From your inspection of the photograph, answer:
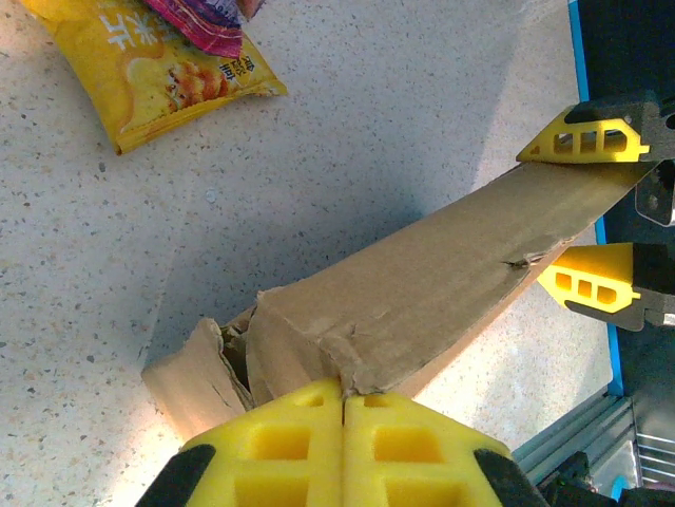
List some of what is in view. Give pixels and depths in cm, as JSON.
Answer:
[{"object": "yellow chip bag", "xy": [158, 68], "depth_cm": 22.3}, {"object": "paper box", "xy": [422, 296], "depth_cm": 11.8}]

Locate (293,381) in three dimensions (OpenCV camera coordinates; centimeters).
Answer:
(-1.2, 3.5, 11.1)

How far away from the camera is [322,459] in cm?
6.0

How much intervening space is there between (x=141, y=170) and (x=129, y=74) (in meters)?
0.06

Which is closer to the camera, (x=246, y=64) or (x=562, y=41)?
(x=246, y=64)

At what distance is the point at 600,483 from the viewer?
598mm

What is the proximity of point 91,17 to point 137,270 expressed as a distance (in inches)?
5.15

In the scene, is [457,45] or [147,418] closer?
[147,418]

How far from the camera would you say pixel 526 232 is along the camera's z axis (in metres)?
0.15

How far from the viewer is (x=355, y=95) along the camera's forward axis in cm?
35.7

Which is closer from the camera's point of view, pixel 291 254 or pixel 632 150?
pixel 632 150

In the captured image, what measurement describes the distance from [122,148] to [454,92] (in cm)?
36.2

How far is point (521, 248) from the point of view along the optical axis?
0.14 metres

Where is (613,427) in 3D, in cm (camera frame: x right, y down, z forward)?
(43.9, 27.7, 64.6)

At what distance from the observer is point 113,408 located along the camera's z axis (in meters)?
0.22

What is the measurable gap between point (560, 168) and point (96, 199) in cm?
25.1

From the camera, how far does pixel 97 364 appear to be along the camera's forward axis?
0.22m

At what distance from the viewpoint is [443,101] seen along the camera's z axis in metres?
0.44
